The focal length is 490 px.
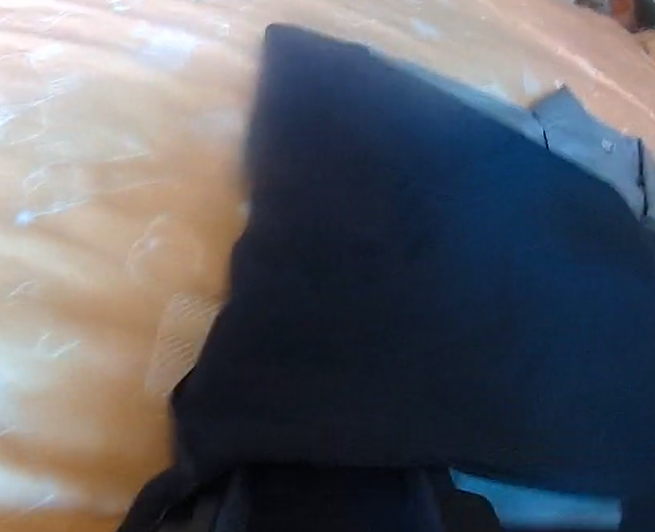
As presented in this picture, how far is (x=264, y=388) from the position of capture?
12.8 cm

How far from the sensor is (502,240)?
20.2 cm

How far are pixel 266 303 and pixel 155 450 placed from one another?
0.055m

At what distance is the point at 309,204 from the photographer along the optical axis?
7.18 inches

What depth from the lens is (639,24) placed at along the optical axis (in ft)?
3.086

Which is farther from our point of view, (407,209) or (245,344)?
(407,209)

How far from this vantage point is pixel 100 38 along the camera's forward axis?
241mm

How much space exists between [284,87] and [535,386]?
0.574 ft

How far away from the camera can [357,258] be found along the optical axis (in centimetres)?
17.2

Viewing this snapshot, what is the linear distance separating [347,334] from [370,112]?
0.422ft

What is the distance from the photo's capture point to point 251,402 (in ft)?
0.406

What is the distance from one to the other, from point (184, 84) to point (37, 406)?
181 mm

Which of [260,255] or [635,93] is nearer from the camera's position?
[260,255]

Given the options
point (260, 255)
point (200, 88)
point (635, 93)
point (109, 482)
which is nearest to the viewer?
point (109, 482)

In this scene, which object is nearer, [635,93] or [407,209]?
[407,209]

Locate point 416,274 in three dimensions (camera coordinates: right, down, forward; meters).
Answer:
(0.032, 0.003, 0.176)

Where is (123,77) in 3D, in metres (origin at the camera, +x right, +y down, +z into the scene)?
(-0.103, -0.100, 0.225)

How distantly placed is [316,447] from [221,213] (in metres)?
0.103

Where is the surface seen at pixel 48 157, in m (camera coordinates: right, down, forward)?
(-0.113, -0.048, 0.174)

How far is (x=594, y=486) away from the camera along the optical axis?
140 millimetres

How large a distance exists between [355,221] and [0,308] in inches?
5.03

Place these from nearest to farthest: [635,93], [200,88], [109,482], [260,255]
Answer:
[109,482], [260,255], [200,88], [635,93]

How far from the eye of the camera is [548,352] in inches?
6.75
